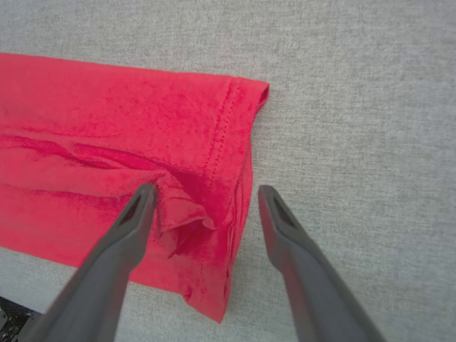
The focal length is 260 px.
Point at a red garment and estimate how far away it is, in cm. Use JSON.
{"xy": [70, 130], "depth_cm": 15.8}
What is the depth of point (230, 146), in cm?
12.6
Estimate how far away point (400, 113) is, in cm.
12.0
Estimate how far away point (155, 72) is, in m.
0.14
